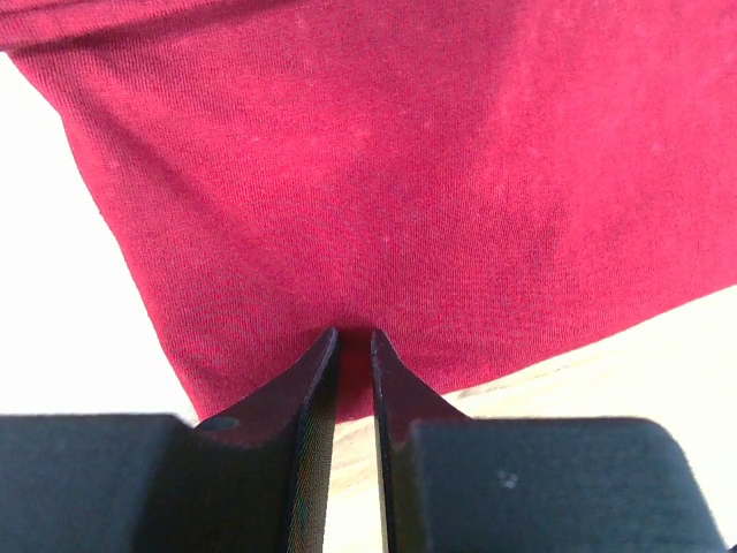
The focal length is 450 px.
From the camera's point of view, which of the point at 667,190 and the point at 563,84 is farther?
the point at 667,190

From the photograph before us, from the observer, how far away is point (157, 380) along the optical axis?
0.146 m

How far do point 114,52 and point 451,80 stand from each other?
88 millimetres

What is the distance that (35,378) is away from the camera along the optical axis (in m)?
0.136

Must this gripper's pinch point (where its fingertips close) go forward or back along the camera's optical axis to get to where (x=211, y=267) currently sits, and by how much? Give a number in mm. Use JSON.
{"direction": "back", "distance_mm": 23}

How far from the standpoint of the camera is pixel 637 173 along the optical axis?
15.7 cm

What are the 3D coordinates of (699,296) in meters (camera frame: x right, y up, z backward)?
(0.134, -0.006, -0.182)

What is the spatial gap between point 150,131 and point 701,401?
0.252m

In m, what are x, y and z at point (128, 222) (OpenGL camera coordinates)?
(-0.063, 0.015, -0.117)

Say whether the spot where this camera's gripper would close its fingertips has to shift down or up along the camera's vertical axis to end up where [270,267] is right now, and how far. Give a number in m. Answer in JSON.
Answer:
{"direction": "up", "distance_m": 0.023}

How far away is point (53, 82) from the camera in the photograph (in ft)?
0.340

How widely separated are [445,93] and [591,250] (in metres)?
0.077

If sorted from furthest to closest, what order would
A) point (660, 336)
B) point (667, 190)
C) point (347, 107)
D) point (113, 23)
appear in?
1. point (660, 336)
2. point (667, 190)
3. point (347, 107)
4. point (113, 23)

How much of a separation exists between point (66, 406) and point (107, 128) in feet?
0.292

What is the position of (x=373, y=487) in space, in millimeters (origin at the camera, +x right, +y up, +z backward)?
(1, -83, -182)

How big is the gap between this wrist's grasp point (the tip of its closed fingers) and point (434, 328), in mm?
28

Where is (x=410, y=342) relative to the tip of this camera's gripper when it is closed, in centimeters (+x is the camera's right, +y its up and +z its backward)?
(2.0, -0.2, -0.4)

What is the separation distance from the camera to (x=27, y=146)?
116mm

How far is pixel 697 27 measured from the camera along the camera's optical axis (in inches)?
5.61

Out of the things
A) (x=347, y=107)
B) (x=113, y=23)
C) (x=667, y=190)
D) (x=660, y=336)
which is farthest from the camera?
(x=660, y=336)

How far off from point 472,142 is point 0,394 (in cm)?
16.3

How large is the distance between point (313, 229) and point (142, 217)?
46 millimetres

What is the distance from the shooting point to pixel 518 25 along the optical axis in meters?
0.128

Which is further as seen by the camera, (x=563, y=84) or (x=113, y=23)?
(x=563, y=84)

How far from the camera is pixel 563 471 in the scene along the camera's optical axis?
0.102 feet

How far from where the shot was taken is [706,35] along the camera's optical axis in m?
0.144
